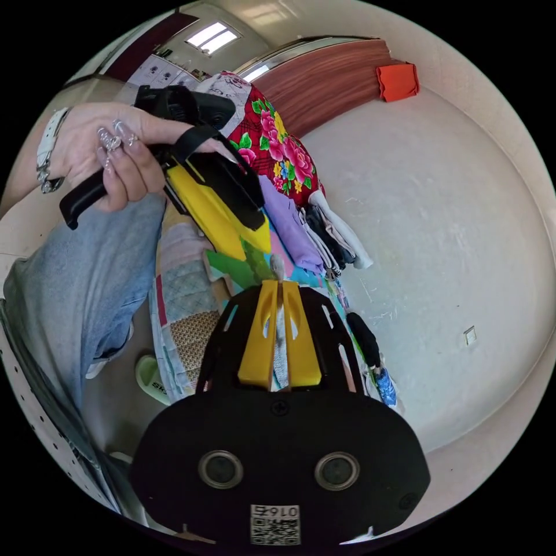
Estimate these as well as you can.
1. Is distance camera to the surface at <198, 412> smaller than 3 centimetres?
Nope.
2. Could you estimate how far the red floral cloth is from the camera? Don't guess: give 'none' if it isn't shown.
Approx. 67.7 centimetres.
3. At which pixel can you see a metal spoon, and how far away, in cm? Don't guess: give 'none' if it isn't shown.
none
